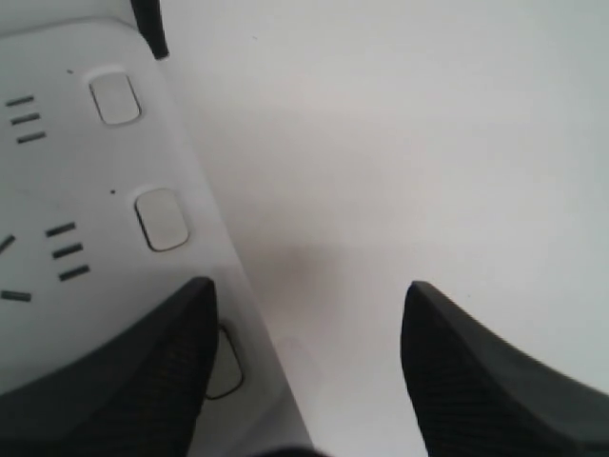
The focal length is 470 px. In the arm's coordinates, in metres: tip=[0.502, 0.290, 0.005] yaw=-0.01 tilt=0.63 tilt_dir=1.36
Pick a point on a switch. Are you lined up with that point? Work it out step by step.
Switch: at (162, 218)
Where the gripper would land, going straight down: (293, 337)
Gap right in the picture ≈ -0.039 m
Gap up in the picture ≈ 0.031 m
Picture right, in the arm's axes = (cos(yaw), sin(yaw)) = (cos(-0.01), sin(-0.01)) = (1.000, -0.010)
Picture up, in the arm's axes = (-sin(yaw), cos(yaw)) = (0.010, 1.000)
Move = gap right × picture right + gap up × picture up = -0.039 × (1.000, -0.010) + 0.031 × (0.010, 1.000) = (-0.039, 0.031) m
New position = tip + move = (0.502, 0.290) + (-0.039, 0.031) = (0.463, 0.321) m
Distance to move = √((-0.039)² + 0.031²) = 0.050 m
Lined up (within 0.02 m)? 0.050 ≥ 0.02, so no
